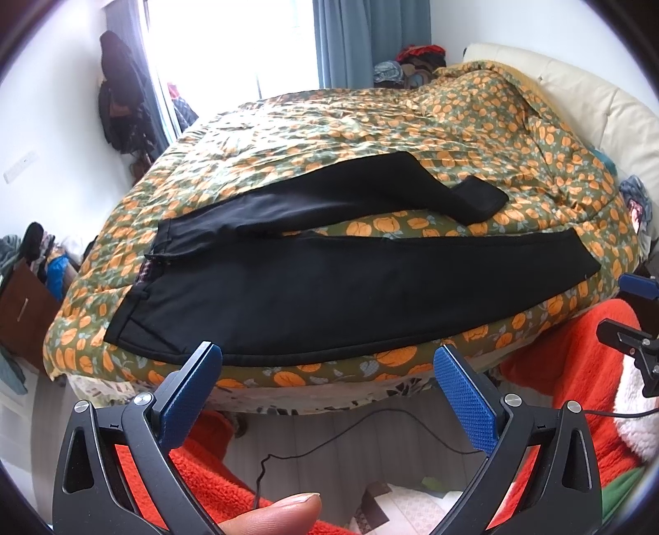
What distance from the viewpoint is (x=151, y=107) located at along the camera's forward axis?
1702 mm

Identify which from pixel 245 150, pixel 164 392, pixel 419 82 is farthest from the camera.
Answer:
pixel 419 82

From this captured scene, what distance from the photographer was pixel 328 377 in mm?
288

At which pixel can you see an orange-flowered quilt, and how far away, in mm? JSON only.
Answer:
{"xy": [350, 136], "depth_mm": 814}

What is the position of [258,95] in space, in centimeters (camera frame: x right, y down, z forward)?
(-74.9, -194.6, 222.9)

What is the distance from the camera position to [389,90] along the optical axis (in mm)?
1387

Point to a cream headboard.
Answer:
[597, 111]

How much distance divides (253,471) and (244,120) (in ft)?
4.96

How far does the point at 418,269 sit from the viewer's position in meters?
0.36

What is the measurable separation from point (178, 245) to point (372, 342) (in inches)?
15.61

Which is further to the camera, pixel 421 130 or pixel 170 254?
pixel 421 130

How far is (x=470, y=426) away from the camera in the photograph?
68 millimetres

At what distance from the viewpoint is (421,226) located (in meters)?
0.43

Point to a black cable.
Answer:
[332, 438]

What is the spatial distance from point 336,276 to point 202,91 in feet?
10.98

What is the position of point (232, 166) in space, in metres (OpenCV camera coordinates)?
(-0.287, -0.327, 0.697)

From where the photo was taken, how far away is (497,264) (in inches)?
13.96

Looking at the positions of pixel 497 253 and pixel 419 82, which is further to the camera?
pixel 419 82

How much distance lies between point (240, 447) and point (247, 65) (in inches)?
124.00

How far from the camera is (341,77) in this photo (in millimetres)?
1835
